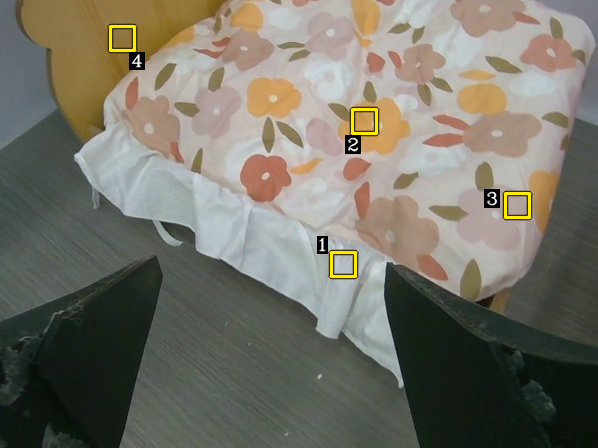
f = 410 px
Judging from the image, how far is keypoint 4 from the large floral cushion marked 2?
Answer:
30.1 cm.
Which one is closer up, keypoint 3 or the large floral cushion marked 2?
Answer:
Keypoint 3.
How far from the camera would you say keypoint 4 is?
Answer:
46.5 cm.
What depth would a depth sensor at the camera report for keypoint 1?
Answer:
35.8 cm.
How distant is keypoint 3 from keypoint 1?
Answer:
14.9 cm.
